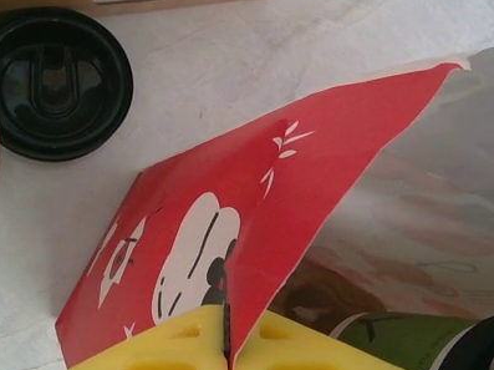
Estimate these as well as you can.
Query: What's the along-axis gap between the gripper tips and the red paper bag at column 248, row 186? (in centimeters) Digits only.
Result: 3.5
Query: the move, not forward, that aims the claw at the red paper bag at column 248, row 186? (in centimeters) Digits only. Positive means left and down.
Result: [-0.4, -1.2]
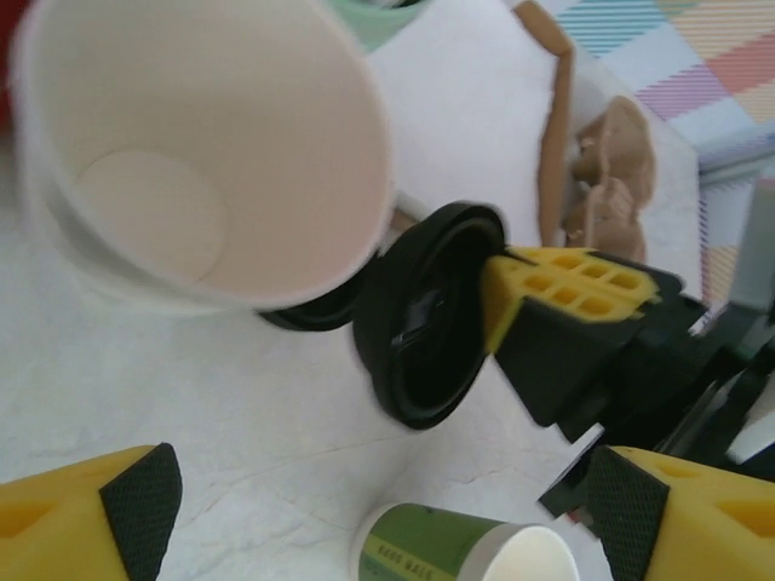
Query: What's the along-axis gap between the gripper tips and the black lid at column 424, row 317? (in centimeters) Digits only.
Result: 10.9
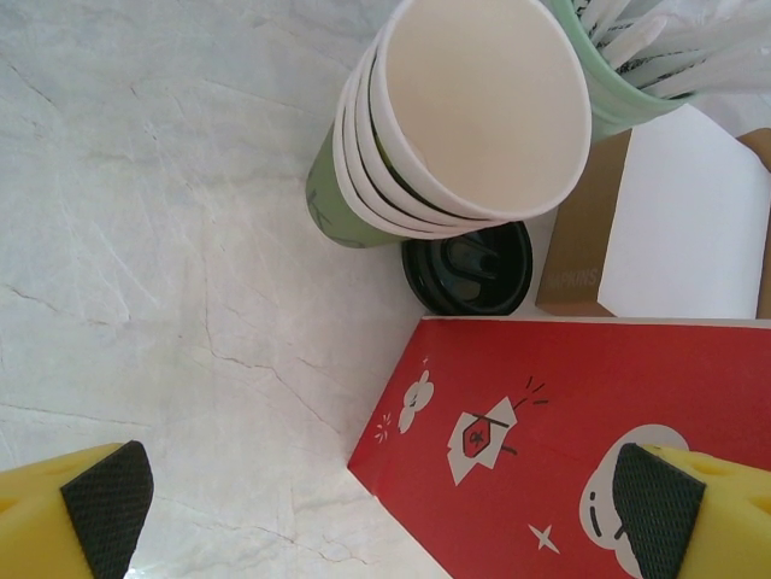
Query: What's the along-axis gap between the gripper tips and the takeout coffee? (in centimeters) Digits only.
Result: 21.9
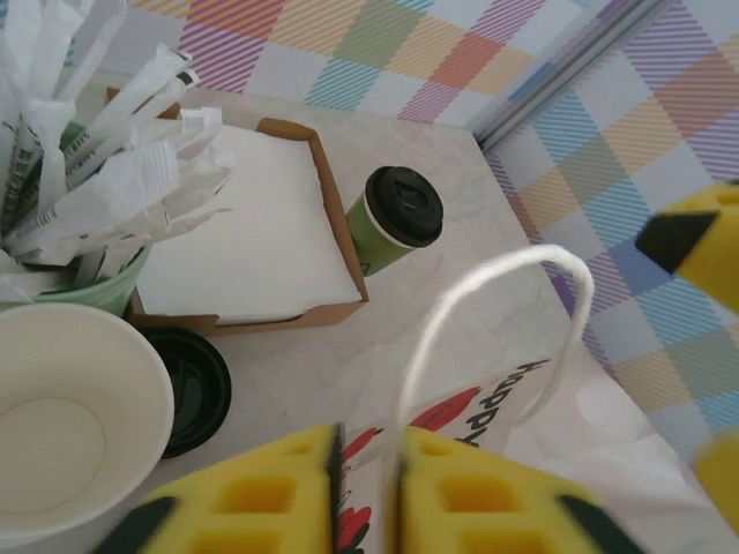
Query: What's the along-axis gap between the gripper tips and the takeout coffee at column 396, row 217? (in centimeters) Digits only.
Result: 32.7
